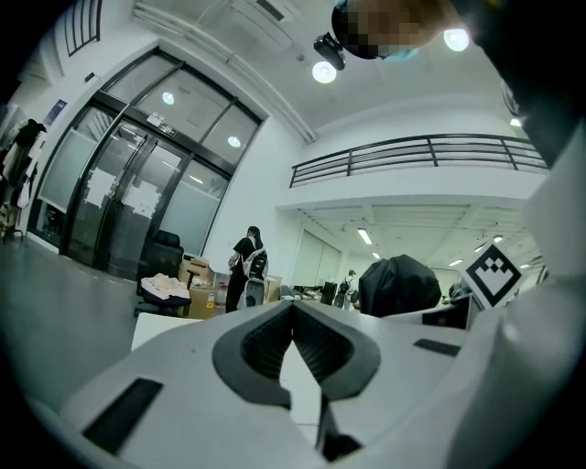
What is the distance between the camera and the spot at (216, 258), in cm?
242cm.

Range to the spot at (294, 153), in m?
3.67m.

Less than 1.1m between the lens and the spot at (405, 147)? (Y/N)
N.

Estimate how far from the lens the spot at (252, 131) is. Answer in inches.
120in.

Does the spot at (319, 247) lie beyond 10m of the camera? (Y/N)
N.

